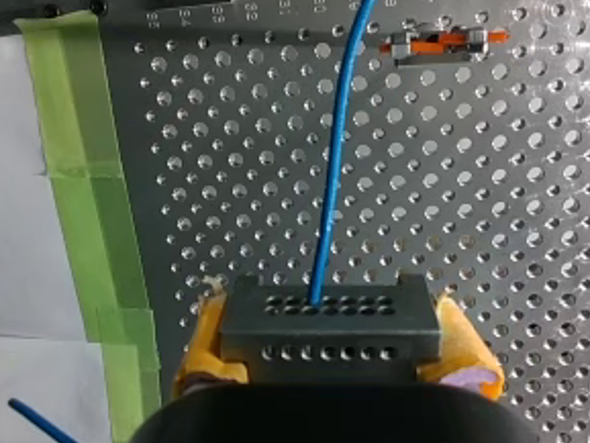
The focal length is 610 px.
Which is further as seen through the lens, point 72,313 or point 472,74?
point 72,313

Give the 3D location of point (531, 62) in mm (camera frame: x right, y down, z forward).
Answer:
(132, -89, 342)

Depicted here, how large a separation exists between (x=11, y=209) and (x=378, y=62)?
0.261 metres

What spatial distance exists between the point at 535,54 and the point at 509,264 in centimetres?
12.5

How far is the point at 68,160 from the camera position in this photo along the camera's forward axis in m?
0.405

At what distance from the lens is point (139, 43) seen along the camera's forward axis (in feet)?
1.236

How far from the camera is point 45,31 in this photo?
0.384 m

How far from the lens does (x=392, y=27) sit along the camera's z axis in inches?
13.76

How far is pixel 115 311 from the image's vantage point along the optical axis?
431 mm

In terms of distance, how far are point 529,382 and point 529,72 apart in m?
0.199

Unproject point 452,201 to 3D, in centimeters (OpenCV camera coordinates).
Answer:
(9.6, -1.2, 37.1)

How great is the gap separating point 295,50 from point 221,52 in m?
0.044

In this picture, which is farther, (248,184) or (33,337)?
(33,337)

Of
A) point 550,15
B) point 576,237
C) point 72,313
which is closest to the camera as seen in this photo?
point 550,15

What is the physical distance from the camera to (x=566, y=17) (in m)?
0.333

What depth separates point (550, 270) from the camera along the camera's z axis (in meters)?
0.373

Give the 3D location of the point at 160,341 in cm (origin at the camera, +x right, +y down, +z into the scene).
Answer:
(-9.4, 8.4, 43.2)

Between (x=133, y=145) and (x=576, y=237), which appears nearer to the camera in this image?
(x=576, y=237)

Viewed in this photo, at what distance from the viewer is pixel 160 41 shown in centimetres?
37.4

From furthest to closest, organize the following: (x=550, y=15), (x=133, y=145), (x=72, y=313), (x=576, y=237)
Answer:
(x=72, y=313), (x=133, y=145), (x=576, y=237), (x=550, y=15)

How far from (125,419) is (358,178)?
0.819ft

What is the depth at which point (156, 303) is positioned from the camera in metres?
0.424

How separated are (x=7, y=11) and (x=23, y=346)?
22.9cm
